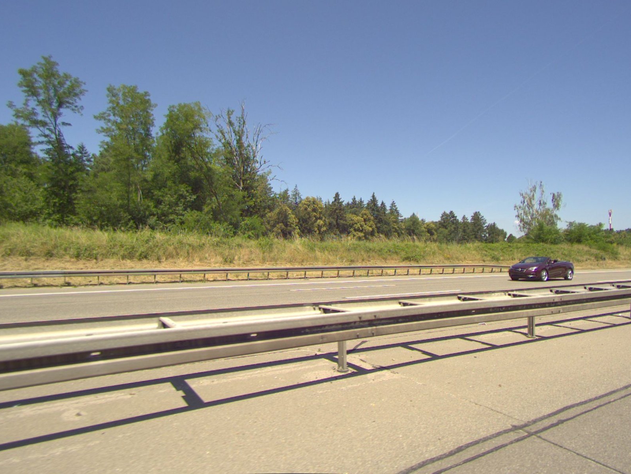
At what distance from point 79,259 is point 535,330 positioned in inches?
847

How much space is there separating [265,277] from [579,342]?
18327 millimetres

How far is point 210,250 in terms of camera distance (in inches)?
995

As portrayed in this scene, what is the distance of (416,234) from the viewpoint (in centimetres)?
3957

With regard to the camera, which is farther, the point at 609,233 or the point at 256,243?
the point at 609,233

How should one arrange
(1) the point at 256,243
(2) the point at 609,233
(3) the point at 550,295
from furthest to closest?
(2) the point at 609,233 > (1) the point at 256,243 > (3) the point at 550,295

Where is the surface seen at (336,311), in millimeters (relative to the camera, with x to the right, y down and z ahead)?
(222, 755, 4102)

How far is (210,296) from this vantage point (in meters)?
12.6

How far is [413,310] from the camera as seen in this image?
4.76 meters

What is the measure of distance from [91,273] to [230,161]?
2882 centimetres

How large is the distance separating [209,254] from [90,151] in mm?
57107

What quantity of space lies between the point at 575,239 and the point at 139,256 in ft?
196

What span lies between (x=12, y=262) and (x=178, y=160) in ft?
74.8

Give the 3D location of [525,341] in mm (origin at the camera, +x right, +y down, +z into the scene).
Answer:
(3270, 1569, 6204)

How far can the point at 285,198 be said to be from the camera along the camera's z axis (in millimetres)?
50095

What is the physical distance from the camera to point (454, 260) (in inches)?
1477

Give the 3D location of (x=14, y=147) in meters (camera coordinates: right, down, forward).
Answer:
(-33.47, -9.57, 41.68)

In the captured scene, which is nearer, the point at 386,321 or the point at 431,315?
the point at 386,321

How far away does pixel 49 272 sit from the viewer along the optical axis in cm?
1752

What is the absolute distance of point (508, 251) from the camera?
43383mm

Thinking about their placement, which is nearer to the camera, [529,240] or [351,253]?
[351,253]

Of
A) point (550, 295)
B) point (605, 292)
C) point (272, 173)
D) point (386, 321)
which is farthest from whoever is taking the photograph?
point (272, 173)

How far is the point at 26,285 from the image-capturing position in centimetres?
1691
